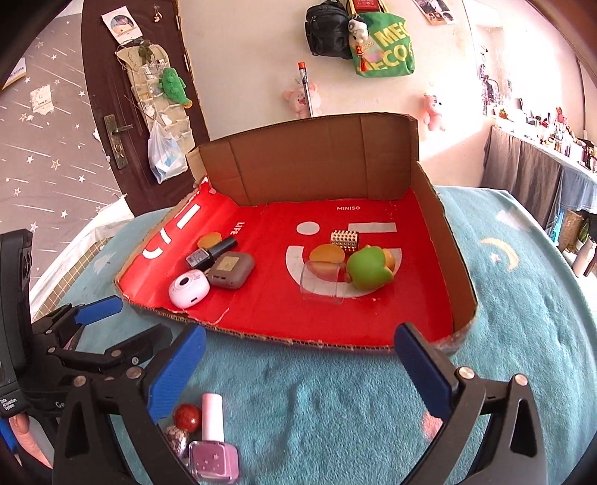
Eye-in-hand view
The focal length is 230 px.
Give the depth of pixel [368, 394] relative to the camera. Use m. 0.146 m.
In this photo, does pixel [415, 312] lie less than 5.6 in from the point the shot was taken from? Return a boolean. false
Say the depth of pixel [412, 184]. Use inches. About 11.6 in from the camera.
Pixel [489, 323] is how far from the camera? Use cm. 15.6 cm.
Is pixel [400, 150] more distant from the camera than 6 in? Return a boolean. true
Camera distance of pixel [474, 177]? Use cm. I'd say 112.3 cm.
